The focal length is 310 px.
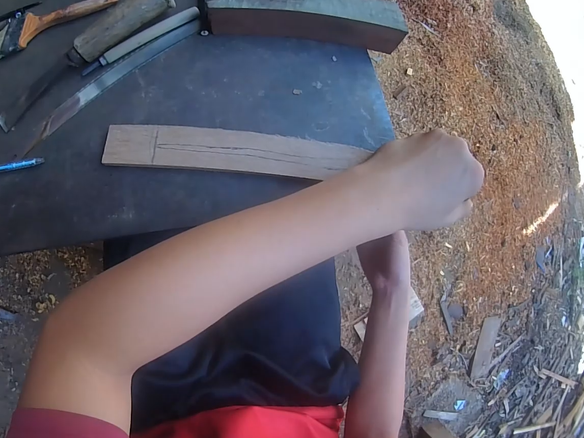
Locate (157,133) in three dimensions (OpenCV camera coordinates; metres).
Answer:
(-0.106, -0.071, 0.230)

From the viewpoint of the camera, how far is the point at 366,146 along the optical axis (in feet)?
0.904

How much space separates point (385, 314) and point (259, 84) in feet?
1.114

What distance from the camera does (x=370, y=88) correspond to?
0.935 ft

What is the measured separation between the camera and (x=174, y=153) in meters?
0.230

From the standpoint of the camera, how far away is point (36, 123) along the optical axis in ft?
0.704

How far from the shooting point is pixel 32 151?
211 mm

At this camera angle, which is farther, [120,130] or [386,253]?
[386,253]

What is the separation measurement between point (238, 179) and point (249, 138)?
3.5cm

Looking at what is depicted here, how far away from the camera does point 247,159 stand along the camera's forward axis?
9.51 inches

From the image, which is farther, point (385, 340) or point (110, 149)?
point (385, 340)

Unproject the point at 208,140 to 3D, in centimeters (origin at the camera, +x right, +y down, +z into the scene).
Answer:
(-6.4, -6.3, 23.7)

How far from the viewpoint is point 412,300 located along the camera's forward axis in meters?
1.013

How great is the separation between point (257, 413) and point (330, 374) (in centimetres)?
11.1

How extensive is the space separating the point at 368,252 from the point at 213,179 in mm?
289

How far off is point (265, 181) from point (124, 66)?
173 mm

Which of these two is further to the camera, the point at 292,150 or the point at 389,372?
the point at 389,372

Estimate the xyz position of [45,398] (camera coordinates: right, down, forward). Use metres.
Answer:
(-0.142, 0.108, 0.120)

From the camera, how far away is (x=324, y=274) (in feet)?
1.319

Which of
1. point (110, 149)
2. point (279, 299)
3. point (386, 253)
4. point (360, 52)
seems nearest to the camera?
point (110, 149)

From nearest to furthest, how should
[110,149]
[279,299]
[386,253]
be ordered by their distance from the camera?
[110,149]
[279,299]
[386,253]

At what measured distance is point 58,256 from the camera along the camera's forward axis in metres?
0.818

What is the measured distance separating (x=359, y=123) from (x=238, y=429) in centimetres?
33.1
